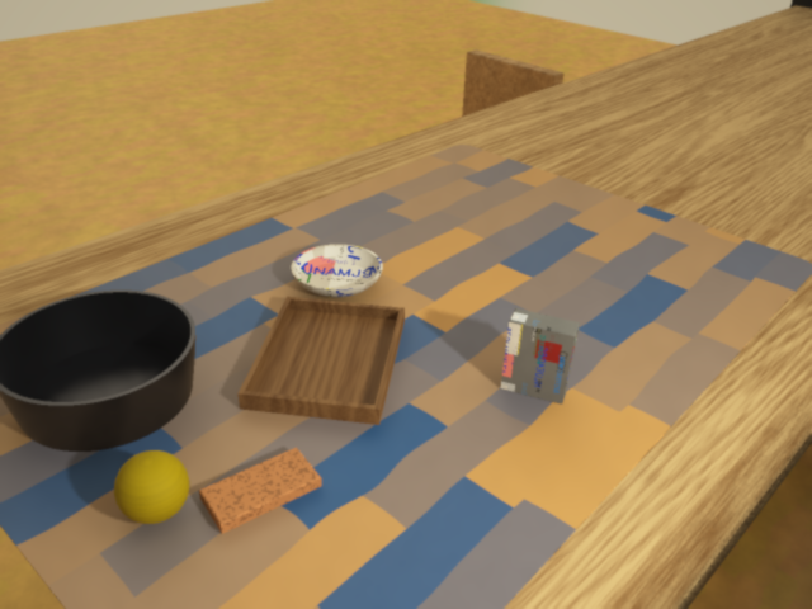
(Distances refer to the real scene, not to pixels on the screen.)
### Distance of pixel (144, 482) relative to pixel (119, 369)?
Approx. 0.15 metres

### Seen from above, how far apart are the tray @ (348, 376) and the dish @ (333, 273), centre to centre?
Approx. 0.11 metres

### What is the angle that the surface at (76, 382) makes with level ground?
Approx. 0 deg

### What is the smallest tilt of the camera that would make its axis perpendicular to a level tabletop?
Approx. 57 deg

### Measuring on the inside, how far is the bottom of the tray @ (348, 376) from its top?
Approx. 0.01 metres

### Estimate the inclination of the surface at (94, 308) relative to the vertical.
Approx. 8 deg

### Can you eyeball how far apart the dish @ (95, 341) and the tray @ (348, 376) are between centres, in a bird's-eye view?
Approx. 0.15 metres

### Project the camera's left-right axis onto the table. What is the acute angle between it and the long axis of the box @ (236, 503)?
Approx. 35 deg

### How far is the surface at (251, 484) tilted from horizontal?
Approx. 0 deg

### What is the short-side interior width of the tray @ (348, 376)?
Approx. 0.09 metres

